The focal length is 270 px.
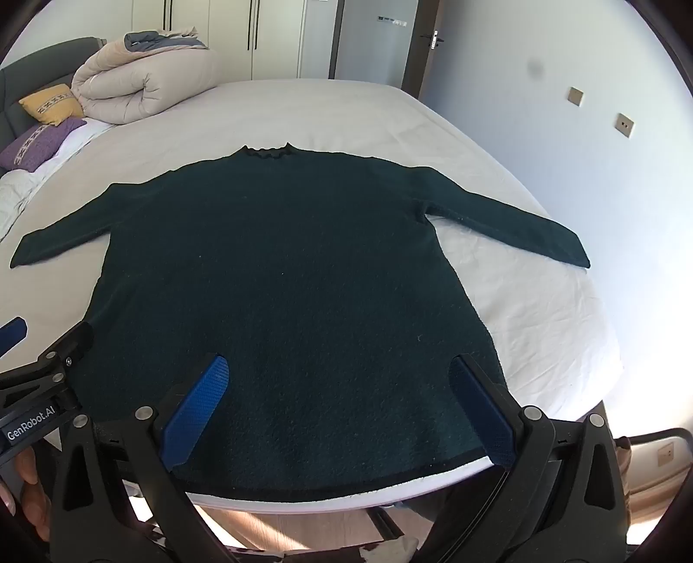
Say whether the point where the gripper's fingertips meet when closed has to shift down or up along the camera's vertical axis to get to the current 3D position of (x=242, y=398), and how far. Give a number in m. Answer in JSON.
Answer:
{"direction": "down", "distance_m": 0.078}

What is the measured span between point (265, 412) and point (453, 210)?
46.6 cm

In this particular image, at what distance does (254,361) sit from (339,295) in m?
0.13

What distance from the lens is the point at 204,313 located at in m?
0.29

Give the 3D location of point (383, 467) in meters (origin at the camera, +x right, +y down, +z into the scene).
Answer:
(0.043, 0.172, 0.204)

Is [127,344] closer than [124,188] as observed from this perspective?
Yes

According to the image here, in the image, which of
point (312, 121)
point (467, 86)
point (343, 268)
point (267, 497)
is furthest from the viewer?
point (467, 86)

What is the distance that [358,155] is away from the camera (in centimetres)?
62.0

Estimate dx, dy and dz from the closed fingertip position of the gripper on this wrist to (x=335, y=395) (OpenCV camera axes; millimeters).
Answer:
(-3, 75, 120)

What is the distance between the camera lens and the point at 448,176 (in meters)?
0.59

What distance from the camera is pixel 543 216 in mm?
532

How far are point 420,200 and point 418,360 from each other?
32.3cm

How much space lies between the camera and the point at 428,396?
254 millimetres

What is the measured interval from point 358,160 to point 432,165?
8.15 inches

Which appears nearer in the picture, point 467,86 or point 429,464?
point 429,464

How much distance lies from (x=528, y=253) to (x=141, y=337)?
657 mm

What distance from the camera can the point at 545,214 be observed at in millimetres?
540

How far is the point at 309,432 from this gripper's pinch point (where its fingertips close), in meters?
0.14

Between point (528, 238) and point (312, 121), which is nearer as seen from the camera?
point (528, 238)

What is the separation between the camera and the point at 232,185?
47.0cm

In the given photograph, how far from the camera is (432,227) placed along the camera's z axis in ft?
1.46

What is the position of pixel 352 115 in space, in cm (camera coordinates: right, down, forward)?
(5.8, -64.3, 88.4)

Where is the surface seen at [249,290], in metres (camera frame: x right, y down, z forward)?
(-0.109, 0.009, 0.318)

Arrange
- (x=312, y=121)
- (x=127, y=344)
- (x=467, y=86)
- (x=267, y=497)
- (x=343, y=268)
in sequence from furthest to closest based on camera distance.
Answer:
1. (x=467, y=86)
2. (x=312, y=121)
3. (x=343, y=268)
4. (x=127, y=344)
5. (x=267, y=497)

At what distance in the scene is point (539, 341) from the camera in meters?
0.31

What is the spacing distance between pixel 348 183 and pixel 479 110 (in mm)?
1756

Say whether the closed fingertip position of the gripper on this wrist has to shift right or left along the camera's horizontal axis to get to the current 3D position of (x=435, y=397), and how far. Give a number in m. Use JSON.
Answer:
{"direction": "right", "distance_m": 0.103}
